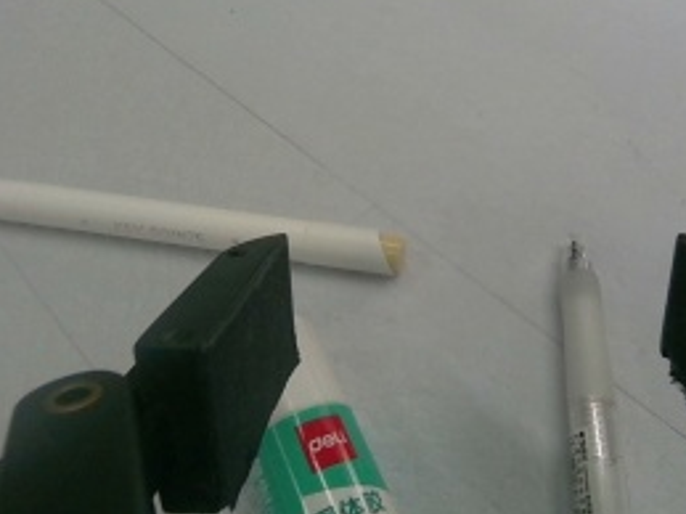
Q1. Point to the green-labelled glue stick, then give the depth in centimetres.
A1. column 340, row 480, 11 centimeters

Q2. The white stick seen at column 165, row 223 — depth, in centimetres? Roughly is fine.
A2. 18

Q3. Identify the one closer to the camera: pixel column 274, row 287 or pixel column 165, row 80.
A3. pixel column 274, row 287

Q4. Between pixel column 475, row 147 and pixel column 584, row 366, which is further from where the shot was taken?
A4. pixel column 475, row 147

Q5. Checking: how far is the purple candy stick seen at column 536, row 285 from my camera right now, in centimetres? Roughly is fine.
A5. Not in this picture

